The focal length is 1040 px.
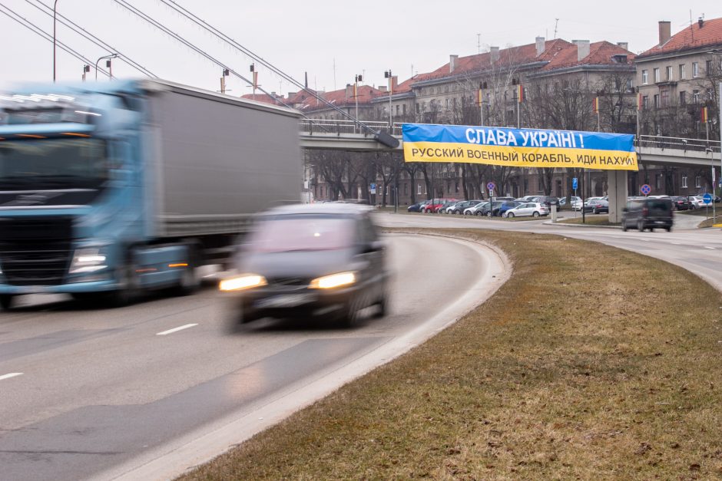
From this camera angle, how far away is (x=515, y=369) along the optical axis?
951 cm

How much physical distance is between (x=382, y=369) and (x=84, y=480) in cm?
399

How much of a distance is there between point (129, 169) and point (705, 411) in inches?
502

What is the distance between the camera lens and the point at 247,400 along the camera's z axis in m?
9.20

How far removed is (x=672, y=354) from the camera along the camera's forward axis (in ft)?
33.3

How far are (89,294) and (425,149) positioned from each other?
36263mm

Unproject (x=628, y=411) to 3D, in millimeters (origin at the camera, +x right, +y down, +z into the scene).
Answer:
(1917, 1227, 7449)

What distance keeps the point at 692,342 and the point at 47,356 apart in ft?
24.3

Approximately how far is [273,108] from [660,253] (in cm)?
1449

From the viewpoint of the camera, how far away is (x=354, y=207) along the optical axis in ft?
52.1

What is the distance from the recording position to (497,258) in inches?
1268

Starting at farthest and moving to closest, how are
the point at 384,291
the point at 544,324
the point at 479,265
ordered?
the point at 479,265 > the point at 384,291 > the point at 544,324

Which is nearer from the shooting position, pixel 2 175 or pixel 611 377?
pixel 611 377

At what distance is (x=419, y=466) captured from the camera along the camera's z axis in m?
6.07

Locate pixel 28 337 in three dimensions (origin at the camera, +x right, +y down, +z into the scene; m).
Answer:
(-4.66, 1.36, 14.59)

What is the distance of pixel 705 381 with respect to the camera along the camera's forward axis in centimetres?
848

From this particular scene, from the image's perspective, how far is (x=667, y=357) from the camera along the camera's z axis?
32.5 feet

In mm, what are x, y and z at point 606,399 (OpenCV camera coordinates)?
(1874, 1214, 7941)

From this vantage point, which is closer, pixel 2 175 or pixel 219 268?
pixel 2 175

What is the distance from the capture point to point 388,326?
14.8 metres

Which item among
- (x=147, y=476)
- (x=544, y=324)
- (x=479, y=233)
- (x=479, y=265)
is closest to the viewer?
(x=147, y=476)

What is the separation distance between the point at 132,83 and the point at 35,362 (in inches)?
302
